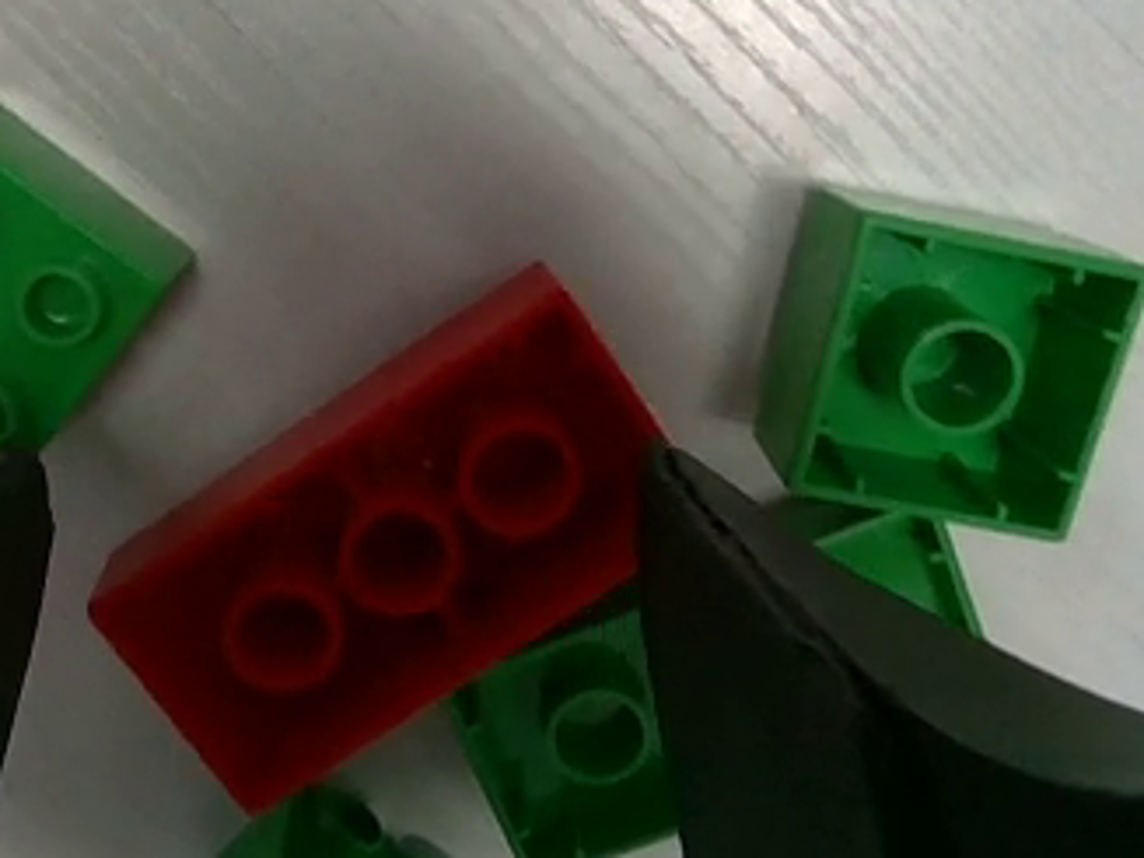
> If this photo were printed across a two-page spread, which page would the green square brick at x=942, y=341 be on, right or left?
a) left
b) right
b
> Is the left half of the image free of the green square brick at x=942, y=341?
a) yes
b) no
a
